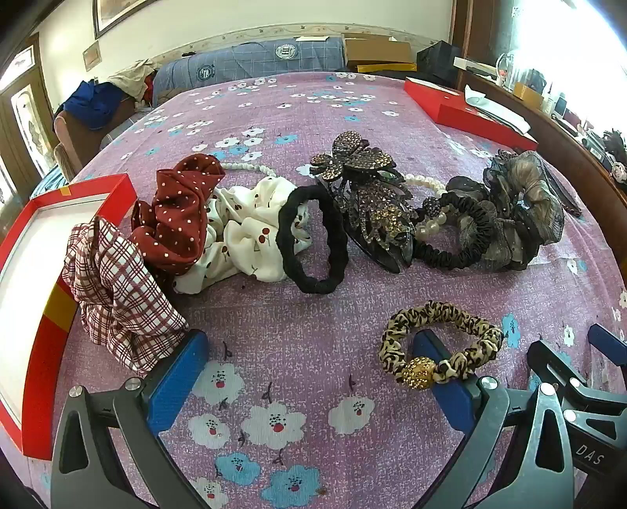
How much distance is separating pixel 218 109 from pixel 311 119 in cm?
18.9

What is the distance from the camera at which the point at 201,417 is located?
0.087m

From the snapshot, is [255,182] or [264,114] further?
[264,114]

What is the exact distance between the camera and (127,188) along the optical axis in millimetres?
171

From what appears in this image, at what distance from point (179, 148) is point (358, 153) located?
0.786 feet

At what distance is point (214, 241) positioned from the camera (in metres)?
0.122

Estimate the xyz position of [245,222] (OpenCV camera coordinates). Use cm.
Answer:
(-3.5, -2.0, 12.2)

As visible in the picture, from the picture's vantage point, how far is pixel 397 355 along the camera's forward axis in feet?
0.322

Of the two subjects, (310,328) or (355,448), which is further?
(310,328)

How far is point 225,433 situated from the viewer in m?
0.084

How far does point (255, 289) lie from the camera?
0.130 metres

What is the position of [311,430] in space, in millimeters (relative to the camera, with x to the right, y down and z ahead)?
(0, 74, 87)

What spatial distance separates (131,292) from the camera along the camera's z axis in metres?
0.072

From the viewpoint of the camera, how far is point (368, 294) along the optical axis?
0.420 feet

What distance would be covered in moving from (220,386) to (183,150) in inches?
10.38

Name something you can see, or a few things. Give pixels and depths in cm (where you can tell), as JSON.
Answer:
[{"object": "grey organza scrunchie", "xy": [517, 208]}, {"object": "purple floral cloth", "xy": [297, 341], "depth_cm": 11.3}, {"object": "red dotted scrunchie", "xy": [180, 211], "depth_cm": 10.3}, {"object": "white cherry scrunchie", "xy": [247, 231], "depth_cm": 12.1}, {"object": "black hair tie", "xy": [314, 239]}, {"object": "open red box", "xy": [42, 219]}]

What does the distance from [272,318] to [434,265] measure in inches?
3.97

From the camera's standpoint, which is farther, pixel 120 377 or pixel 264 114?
pixel 264 114
